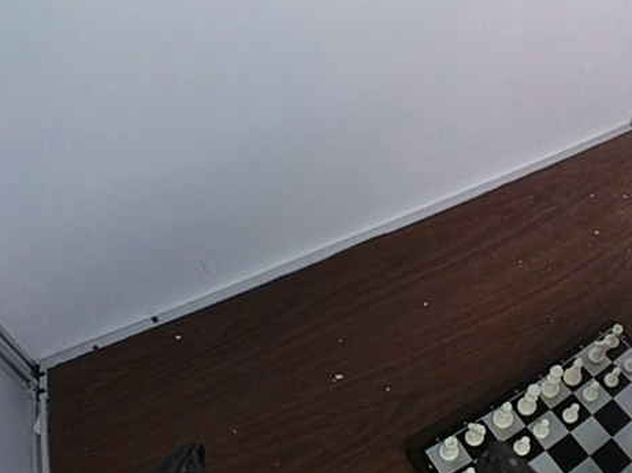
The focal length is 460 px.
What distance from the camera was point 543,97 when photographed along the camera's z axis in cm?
65.2

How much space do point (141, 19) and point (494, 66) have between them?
1.514ft

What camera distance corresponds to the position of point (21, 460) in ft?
1.484

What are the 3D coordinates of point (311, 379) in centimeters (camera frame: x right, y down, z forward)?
(-0.6, 15.6, 48.9)

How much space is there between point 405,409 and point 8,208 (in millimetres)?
485

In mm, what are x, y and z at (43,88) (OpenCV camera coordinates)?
(-275, -147, 392)

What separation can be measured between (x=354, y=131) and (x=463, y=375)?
317mm

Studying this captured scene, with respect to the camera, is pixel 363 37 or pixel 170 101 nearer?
pixel 170 101

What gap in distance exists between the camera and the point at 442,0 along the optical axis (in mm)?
498

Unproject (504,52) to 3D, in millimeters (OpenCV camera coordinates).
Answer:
(262, -259, 575)

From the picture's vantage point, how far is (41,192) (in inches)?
17.76

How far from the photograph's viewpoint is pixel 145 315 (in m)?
0.605

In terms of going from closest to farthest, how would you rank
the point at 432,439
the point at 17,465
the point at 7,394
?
the point at 432,439
the point at 17,465
the point at 7,394

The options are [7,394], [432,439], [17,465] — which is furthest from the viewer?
[7,394]

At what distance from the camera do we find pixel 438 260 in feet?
1.929

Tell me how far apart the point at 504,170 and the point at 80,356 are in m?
0.701

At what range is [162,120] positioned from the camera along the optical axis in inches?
18.32

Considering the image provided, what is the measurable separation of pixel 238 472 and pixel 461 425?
0.225 m

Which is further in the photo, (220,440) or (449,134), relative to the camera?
(449,134)

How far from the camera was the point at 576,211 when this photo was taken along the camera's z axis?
0.611 meters

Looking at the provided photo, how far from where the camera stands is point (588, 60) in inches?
25.37

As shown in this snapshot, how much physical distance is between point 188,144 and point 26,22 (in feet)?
0.726
